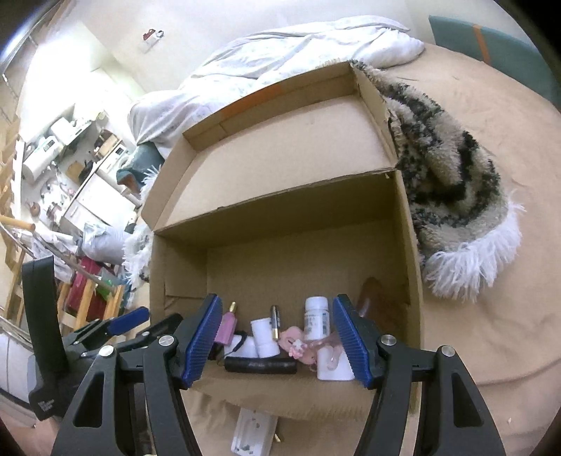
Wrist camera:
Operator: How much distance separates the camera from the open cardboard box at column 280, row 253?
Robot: approximately 27.5 cm
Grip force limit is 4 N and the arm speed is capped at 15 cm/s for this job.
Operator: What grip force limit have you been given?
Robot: 4 N
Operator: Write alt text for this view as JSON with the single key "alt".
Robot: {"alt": "A robot's black gripper reaching towards an open cardboard box with a few small items inside, beside a fluffy patterned fabric."}
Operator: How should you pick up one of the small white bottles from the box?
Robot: Lower the fingers around its sides and grip it gently, without knocking the items next to it.
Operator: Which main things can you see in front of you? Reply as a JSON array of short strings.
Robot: ["open cardboard box", "small items inside the box", "fluffy grey, black and white fabric", "white crumpled cloth", "black gripper fingers"]
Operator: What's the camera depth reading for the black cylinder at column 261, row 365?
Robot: approximately 22.2 cm
